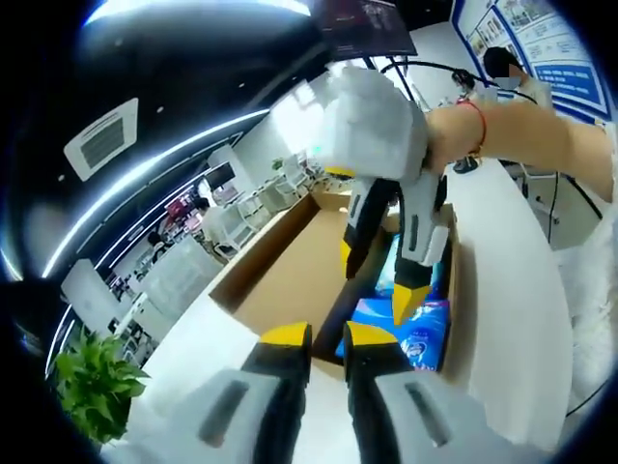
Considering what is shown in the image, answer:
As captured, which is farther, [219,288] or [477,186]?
[477,186]

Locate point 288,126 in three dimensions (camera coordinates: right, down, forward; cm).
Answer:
(-95.4, -292.0, 483.7)

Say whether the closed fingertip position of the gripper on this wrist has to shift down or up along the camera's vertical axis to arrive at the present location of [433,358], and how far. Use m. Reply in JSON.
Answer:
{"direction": "down", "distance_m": 0.077}

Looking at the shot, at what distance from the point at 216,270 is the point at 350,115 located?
1165 millimetres

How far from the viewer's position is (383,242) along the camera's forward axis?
0.387m

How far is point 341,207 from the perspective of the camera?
1.382 feet

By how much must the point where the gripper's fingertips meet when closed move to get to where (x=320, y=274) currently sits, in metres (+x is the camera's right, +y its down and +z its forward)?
(-0.003, 0.009, 0.181)

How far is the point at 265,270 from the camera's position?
1.060 ft

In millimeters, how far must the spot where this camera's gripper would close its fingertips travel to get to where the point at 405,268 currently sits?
79

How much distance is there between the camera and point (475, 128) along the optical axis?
122 millimetres

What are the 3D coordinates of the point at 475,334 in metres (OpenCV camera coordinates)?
(0.203, 0.133, 0.190)

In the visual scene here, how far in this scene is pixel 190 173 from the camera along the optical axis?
4.970 metres

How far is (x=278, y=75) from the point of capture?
309.4 centimetres

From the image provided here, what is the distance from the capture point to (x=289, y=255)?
34.5 cm

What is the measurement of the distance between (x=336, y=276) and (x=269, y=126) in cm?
586.3

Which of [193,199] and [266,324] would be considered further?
[193,199]

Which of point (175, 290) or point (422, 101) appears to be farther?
point (422, 101)

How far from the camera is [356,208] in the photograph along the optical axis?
0.651ft

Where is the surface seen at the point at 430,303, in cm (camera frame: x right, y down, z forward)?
(13.2, 8.4, 21.7)

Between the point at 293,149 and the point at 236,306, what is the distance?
5.515 metres

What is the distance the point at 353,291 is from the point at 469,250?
232 mm

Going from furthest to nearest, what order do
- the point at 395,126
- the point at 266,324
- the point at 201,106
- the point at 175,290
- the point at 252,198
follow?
the point at 252,198, the point at 201,106, the point at 175,290, the point at 266,324, the point at 395,126

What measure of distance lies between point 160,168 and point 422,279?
5177mm

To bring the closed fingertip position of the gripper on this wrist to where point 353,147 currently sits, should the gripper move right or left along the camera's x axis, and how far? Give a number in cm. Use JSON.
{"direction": "right", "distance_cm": 2.0}

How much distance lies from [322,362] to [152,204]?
6.441 m

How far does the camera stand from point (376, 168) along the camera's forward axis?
115 mm

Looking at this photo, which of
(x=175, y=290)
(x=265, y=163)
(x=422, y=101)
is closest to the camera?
(x=175, y=290)
